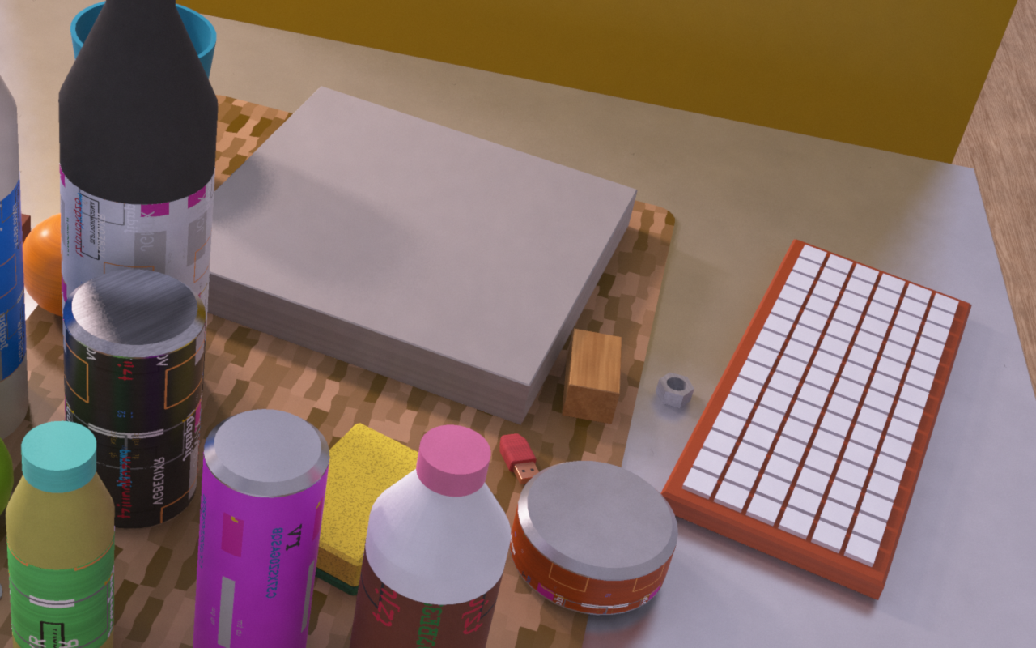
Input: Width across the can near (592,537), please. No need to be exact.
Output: ~3 inches
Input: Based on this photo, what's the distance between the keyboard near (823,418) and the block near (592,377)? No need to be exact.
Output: ~6 inches
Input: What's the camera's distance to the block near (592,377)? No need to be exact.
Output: ~35 inches
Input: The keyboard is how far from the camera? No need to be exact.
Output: ~36 inches
